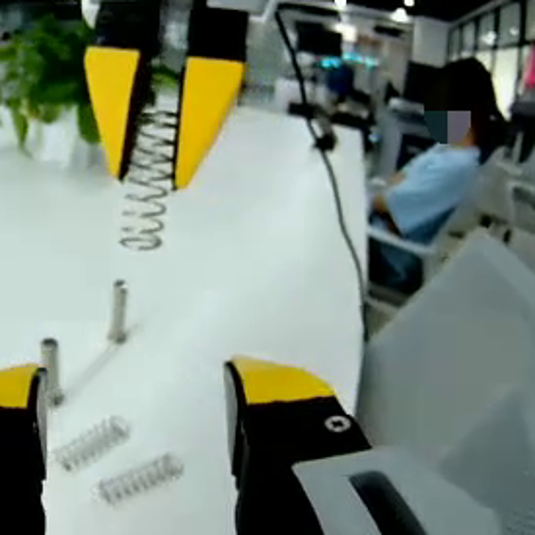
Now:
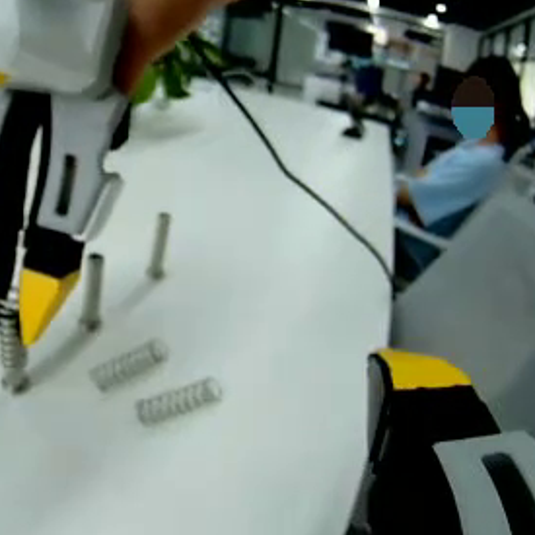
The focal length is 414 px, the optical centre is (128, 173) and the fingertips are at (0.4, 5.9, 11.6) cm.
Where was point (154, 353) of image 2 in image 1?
[116, 427]
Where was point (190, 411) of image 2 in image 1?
[152, 488]
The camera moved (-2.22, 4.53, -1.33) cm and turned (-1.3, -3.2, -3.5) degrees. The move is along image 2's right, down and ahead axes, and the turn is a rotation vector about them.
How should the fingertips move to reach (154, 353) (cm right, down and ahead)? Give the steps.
Match in image 1: (116, 427)
Lens distortion: too large to triangulate
Depth ≈ 25.3 cm
Right of the camera ≈ 1.7 cm
Down from the camera ≈ 11.8 cm
Offset = (right, down, depth) - fingertips = (1.7, 11.8, 25.3) - (0.4, 5.9, 11.6) = (1.3, 5.9, 13.7) cm
If I closed now, would that point be between the fingertips? no
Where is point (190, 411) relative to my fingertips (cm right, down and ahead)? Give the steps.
Match in image 1: (152, 488)
Lens distortion: too large to triangulate
Depth ≈ 21.4 cm
Right of the camera ≈ 3.6 cm
Down from the camera ≈ 14.1 cm
Offset = (right, down, depth) - fingertips = (3.6, 14.1, 21.4) - (0.4, 5.9, 11.6) = (3.2, 8.2, 9.8) cm
If I closed now, would that point be between the fingertips? no
